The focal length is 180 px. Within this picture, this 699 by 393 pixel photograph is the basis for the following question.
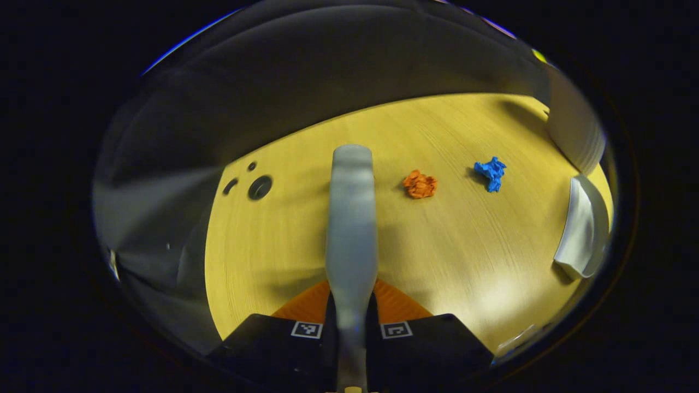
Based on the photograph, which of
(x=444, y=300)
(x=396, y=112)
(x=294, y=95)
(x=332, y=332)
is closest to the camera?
(x=332, y=332)

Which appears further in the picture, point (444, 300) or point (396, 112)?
point (396, 112)

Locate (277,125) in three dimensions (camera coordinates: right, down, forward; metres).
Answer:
(-0.144, -0.170, 0.300)

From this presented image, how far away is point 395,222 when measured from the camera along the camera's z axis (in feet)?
0.608

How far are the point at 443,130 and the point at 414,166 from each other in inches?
4.32

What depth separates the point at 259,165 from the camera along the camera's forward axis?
0.306 meters

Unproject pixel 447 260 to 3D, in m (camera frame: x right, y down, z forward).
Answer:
(0.100, 0.070, 0.148)

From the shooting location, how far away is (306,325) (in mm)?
65

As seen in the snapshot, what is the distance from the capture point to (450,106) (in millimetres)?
272

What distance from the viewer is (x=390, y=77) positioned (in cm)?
24.7

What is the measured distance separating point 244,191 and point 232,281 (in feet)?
0.593

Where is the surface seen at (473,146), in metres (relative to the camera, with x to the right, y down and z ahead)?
(0.192, -0.095, 0.210)

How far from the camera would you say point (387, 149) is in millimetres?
244

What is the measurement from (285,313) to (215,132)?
0.353 m

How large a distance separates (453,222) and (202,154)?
1.543 feet

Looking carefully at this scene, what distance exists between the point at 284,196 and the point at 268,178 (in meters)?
0.063

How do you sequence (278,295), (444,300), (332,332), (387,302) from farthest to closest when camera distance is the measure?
(278,295) → (444,300) → (387,302) → (332,332)

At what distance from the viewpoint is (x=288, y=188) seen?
25.1cm

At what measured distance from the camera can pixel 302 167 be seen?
267 millimetres

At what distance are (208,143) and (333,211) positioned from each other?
33.6 cm

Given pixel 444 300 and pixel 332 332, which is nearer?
pixel 332 332

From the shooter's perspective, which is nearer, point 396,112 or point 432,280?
point 432,280

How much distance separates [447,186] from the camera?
7.46 inches
